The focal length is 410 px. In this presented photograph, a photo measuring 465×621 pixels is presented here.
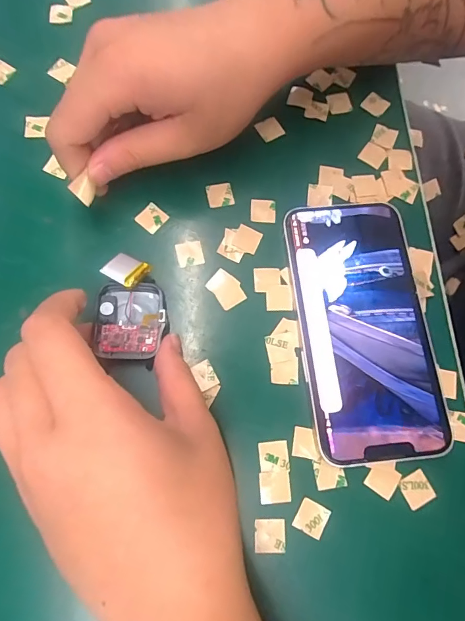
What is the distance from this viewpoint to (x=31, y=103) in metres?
0.262

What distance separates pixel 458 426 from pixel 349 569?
0.309 ft

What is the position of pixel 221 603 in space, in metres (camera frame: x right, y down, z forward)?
(-0.004, 0.104, 0.146)

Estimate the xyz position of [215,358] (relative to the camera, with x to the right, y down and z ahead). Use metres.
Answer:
(-0.009, 0.027, 0.226)

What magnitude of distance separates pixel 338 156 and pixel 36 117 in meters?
0.196

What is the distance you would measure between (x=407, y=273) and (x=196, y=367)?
131 millimetres

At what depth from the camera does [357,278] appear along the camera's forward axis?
23.4 cm

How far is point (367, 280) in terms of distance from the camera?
23.4 cm

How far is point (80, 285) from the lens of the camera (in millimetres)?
233

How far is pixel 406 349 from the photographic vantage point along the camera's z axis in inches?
8.84

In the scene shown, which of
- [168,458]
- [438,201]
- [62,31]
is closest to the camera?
[168,458]

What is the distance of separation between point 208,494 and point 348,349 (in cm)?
10.9

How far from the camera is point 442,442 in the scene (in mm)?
212

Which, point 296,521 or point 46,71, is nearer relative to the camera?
point 296,521

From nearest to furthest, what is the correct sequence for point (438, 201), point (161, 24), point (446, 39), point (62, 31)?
point (161, 24) → point (446, 39) → point (62, 31) → point (438, 201)

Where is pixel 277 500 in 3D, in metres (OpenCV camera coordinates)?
(0.023, 0.096, 0.209)

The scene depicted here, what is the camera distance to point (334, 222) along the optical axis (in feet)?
0.798

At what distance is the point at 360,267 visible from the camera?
23.6 centimetres

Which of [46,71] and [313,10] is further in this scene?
[46,71]

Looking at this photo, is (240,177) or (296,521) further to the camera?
(240,177)

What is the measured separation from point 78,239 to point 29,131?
0.082m

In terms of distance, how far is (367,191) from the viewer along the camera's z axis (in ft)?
0.844

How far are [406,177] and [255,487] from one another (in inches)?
8.17
